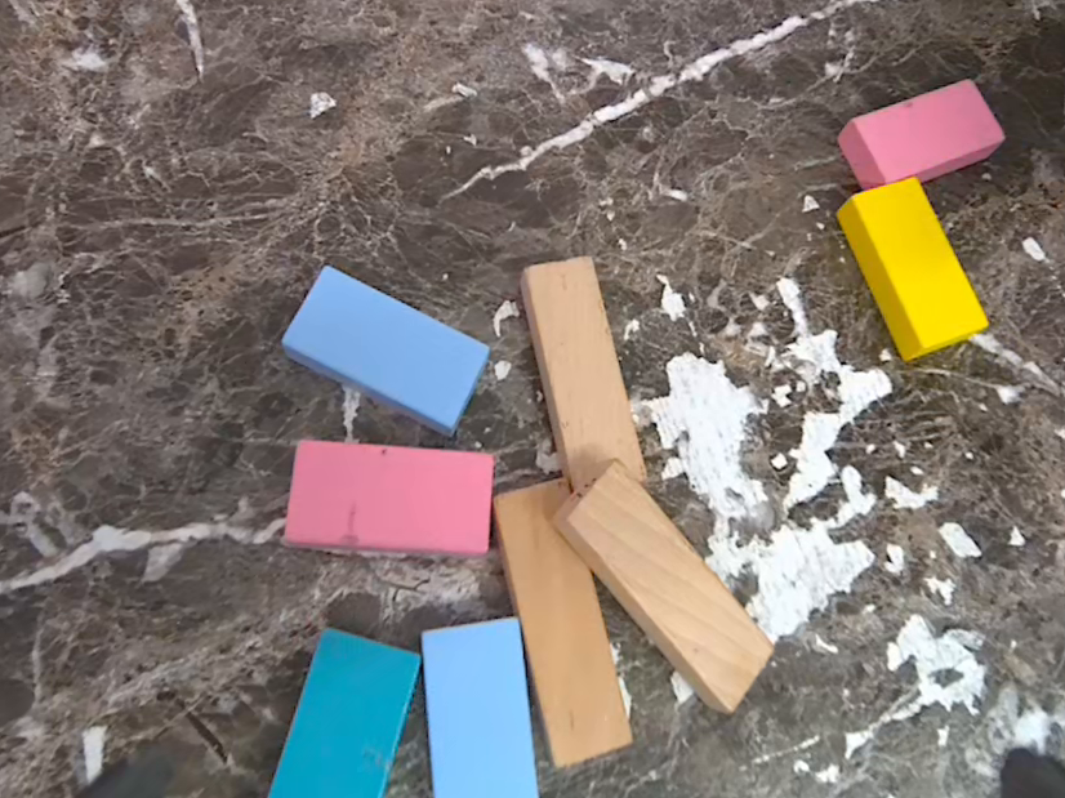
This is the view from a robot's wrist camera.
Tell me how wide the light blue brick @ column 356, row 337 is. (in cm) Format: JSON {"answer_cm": 2.9}
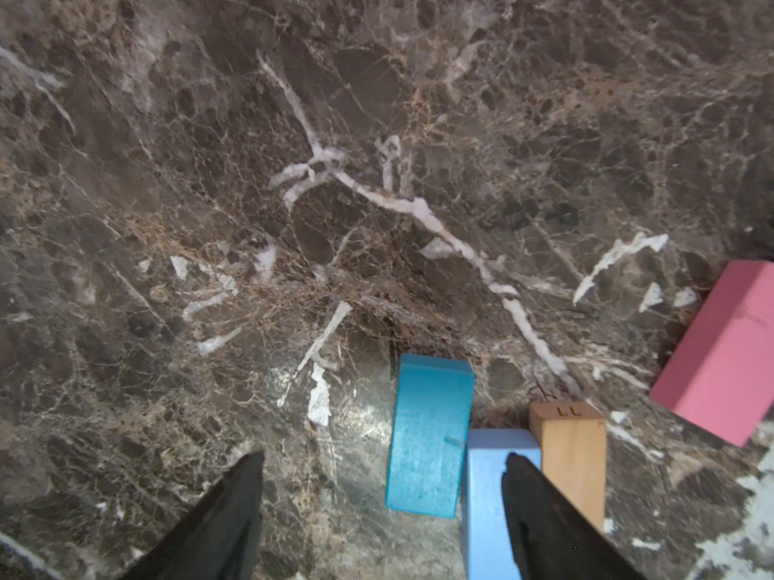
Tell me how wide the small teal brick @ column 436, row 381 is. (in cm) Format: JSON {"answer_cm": 2.9}
